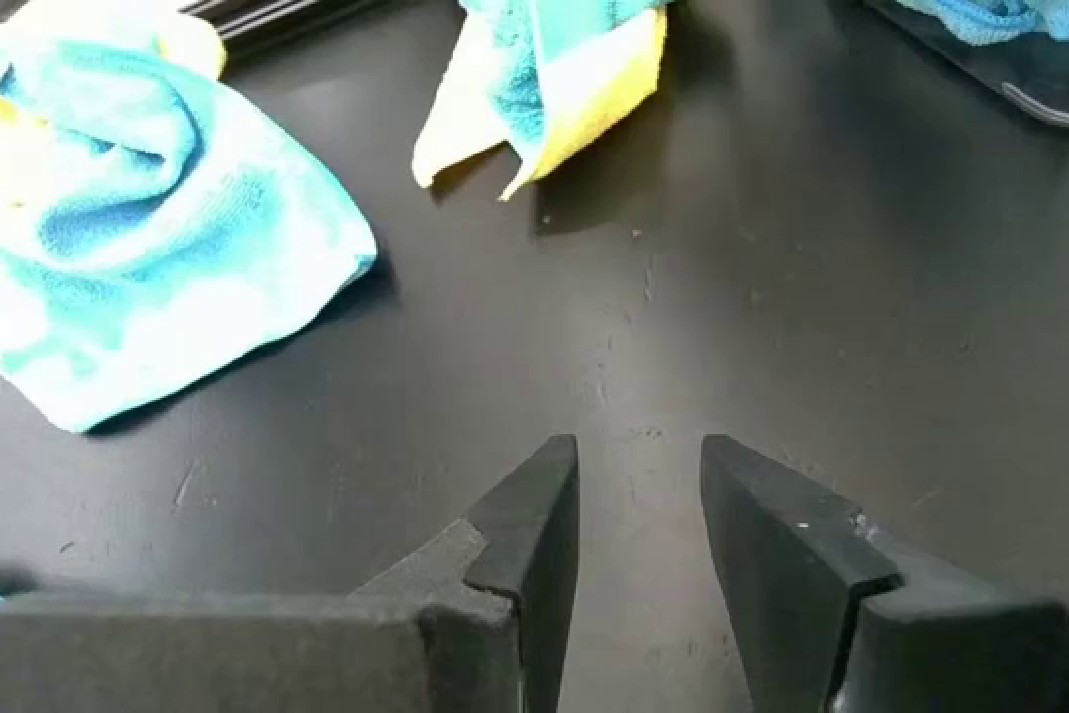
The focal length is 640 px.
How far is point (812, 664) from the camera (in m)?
0.07
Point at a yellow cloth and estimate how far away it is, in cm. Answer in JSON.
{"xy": [600, 80], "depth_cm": 28.5}
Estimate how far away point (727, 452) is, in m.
0.10
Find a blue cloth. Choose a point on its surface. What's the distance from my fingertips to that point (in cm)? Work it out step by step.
Where the fingertips would meet: at (644, 475), depth ≈ 11.0 cm
Blue cloth: at (191, 244), depth ≈ 29.6 cm
Ahead = object depth - fingertip depth = 29.6 - 11.0 = 18.6 cm
Right of the fingertips ≈ -19.3 cm
Down from the fingertips ≈ -7.4 cm
Total distance = √(ahead² + right² + down²) = √(18.6² + (-19.3)² + (-7.4)²) = 27.8 cm
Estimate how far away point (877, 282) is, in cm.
22.6
